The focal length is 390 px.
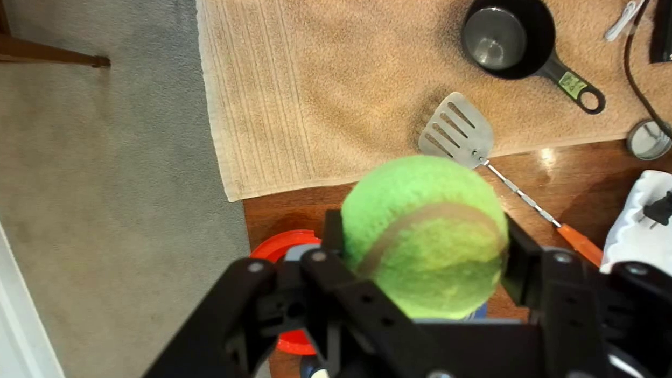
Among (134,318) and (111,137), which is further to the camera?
(134,318)

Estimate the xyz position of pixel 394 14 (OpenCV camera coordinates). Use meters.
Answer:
(0.061, -0.182, 0.410)

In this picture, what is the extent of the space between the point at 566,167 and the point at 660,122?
0.317 ft

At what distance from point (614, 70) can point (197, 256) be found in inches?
50.67

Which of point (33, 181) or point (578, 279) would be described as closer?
point (578, 279)

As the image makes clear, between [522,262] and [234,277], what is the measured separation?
9.2cm

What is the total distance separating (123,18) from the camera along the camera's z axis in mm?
1204

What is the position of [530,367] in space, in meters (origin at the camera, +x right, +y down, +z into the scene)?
(0.040, 0.037, 0.082)

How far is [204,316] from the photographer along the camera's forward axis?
0.094 m

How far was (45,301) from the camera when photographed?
4.678ft

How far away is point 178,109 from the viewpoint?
1.262 metres

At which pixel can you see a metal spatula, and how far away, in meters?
[459,130], 0.420 meters

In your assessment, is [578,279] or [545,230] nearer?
[578,279]

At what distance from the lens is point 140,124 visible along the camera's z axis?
1.275m

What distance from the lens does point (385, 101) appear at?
0.431 m

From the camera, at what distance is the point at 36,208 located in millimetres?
1346

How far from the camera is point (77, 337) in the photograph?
1459 millimetres

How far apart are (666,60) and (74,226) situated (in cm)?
158.2

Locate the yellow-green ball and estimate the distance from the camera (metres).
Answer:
(424, 238), 0.135 metres

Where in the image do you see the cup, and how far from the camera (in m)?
(510, 35), 0.408 m
